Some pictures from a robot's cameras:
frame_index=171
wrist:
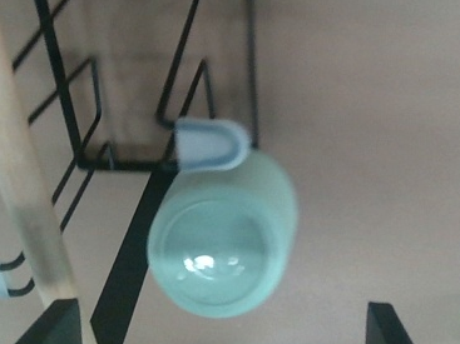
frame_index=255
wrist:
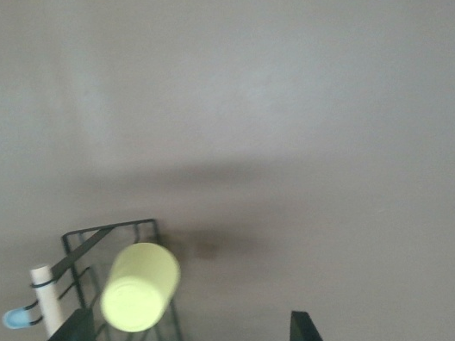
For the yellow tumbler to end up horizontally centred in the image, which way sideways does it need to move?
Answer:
Right.
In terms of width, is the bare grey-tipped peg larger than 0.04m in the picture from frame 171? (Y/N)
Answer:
N.
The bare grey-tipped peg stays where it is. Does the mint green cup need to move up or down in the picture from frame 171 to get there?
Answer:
Up.
